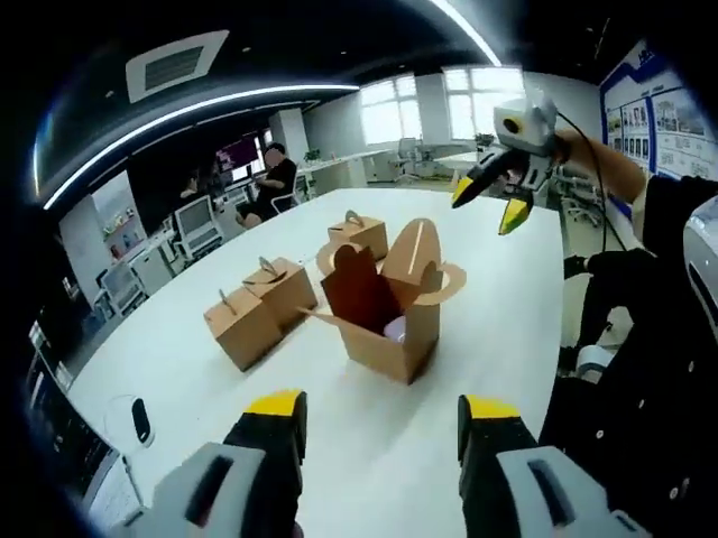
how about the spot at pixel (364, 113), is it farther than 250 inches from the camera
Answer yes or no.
No
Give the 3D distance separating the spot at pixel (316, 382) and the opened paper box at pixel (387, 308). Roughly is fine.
6 inches
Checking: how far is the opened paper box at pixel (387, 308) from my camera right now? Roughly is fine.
14 inches
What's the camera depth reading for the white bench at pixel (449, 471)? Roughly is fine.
7 inches
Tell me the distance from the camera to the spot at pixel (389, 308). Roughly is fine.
14 inches
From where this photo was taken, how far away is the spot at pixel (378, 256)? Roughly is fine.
21 inches
